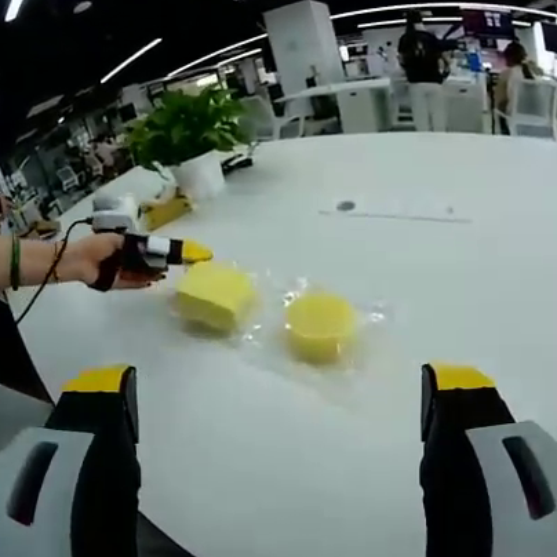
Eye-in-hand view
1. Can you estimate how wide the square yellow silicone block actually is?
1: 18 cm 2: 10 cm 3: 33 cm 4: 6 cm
2
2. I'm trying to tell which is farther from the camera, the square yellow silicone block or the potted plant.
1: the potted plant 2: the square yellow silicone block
1
